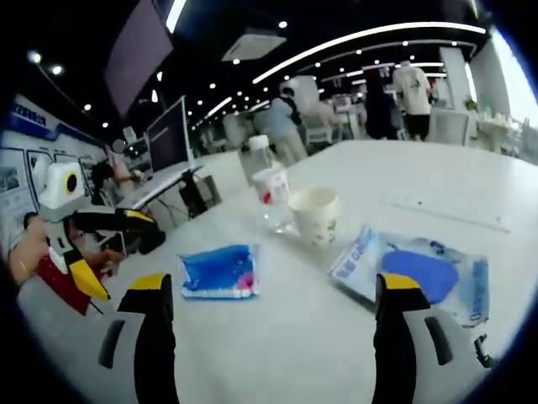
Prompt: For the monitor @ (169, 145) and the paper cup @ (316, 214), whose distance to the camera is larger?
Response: the monitor

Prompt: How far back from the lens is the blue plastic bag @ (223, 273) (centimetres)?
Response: about 24 cm

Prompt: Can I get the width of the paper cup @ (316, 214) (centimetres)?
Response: about 6 cm

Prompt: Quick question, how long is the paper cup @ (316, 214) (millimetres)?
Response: about 89 mm

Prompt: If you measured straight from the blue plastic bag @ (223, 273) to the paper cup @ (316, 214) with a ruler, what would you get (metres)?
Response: about 0.16 m

